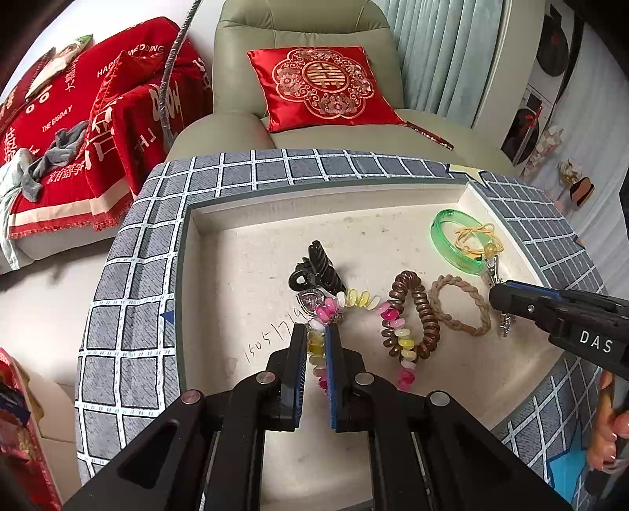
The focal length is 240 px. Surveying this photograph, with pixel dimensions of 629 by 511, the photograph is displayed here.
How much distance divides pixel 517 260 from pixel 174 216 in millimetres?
347

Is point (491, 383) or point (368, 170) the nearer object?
point (491, 383)

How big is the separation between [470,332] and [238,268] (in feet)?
0.59

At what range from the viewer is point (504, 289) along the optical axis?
132 millimetres

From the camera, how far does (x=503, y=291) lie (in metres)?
0.13

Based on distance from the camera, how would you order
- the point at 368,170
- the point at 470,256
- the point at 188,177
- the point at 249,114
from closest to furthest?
1. the point at 470,256
2. the point at 188,177
3. the point at 368,170
4. the point at 249,114

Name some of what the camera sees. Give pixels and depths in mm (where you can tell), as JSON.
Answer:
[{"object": "pink-and-yellow beaded bracelet", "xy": [393, 326]}, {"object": "green armchair", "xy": [298, 23]}, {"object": "tray", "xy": [251, 235], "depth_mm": 191}, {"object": "brown coil hair tie", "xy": [416, 311]}]

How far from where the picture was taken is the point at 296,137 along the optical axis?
0.54m

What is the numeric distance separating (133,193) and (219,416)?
0.72 metres

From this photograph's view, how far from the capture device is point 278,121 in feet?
1.84

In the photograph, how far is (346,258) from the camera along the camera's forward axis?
18.5 centimetres

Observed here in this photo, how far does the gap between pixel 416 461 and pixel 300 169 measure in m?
0.28

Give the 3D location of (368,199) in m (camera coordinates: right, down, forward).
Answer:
(0.047, -0.064, 0.213)

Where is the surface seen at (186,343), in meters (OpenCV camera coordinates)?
(-0.072, 0.041, 0.115)

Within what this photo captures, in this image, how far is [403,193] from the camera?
218 millimetres

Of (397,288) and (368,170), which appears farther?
(368,170)

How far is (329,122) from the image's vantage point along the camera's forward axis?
57.3 cm

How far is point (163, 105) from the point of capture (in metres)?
0.39
